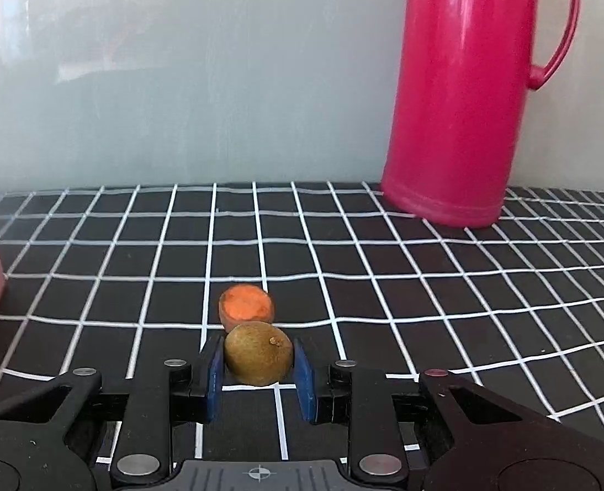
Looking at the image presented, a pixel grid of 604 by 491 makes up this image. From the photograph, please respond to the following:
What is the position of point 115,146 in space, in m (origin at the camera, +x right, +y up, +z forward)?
(-0.197, 0.107, 0.401)

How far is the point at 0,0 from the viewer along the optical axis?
0.948 ft

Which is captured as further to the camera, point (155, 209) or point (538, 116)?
point (538, 116)

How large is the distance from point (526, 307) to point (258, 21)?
35.1cm

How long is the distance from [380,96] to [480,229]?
176mm

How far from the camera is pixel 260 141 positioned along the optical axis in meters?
0.428

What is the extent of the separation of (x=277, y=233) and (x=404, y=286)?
0.111m

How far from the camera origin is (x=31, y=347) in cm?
20.0

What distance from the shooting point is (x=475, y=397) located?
0.278 ft

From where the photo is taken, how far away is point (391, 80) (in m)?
0.417

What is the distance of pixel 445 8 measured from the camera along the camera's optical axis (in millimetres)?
294

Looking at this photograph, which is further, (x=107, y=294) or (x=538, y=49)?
(x=538, y=49)

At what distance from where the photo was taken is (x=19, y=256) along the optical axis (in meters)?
0.273

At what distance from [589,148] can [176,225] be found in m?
0.578

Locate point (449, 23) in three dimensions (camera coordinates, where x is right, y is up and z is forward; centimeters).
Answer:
(13.0, 18.6, 29.9)

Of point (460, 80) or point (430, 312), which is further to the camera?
point (460, 80)

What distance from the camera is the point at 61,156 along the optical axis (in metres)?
0.393

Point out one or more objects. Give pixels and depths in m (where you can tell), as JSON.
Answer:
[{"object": "brown fruit", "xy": [259, 354]}, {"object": "checked tablecloth", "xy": [454, 307], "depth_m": 0.273}]
